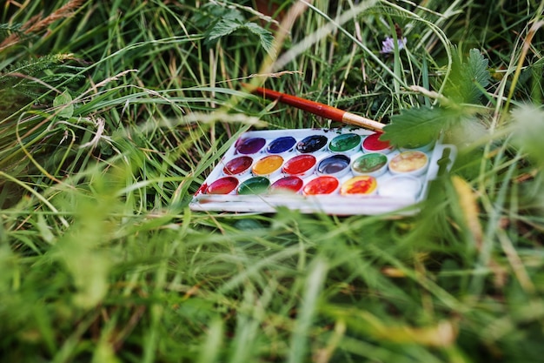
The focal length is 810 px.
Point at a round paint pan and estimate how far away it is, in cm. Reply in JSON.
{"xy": [400, 187], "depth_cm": 57.3}
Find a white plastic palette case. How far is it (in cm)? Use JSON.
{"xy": [320, 174], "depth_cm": 62.3}
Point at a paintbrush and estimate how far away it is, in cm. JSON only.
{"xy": [318, 109], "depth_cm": 68.3}
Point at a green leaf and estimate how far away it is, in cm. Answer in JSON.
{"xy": [417, 125], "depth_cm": 59.3}
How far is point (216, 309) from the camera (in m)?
0.520
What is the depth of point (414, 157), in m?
0.601
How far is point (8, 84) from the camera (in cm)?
66.1
